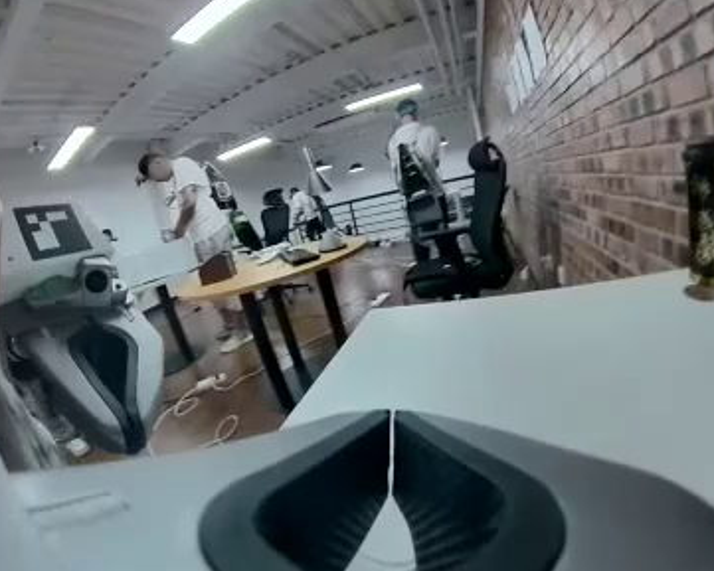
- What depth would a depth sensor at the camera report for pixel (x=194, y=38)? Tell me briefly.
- 5.1 feet or so.
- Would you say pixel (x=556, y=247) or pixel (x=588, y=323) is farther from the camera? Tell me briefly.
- Pixel (x=556, y=247) is deeper.
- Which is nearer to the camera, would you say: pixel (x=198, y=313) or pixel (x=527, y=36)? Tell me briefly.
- Pixel (x=527, y=36) is nearer the lens.
